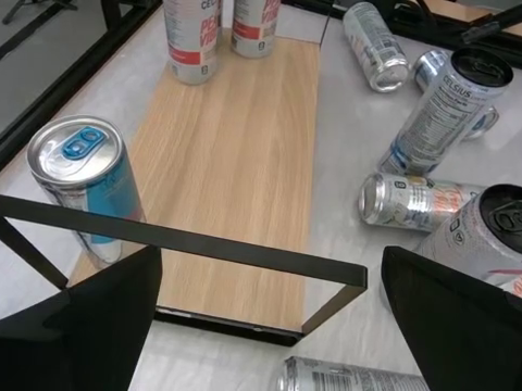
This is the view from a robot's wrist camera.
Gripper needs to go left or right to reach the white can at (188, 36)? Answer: left
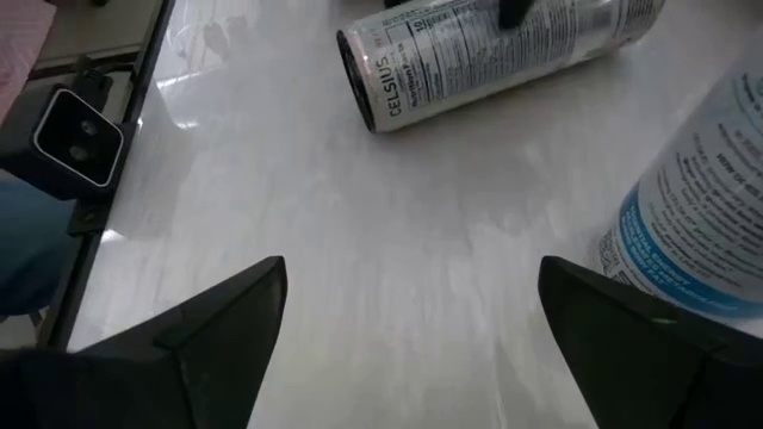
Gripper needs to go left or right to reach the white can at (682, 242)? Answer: right
